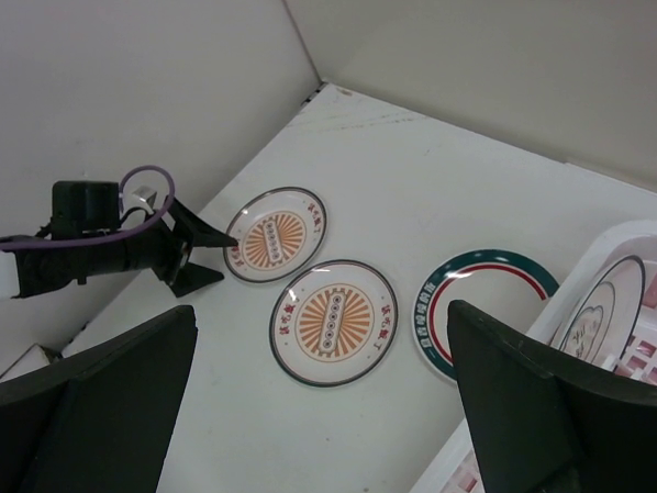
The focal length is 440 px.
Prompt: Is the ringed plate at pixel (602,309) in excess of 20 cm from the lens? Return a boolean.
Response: True

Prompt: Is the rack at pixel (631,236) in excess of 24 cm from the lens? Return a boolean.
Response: True

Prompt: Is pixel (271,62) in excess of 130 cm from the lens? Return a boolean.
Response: False

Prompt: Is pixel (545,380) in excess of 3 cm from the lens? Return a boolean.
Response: True

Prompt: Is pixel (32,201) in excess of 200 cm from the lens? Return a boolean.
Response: False

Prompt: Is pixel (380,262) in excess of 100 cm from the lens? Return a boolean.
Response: False

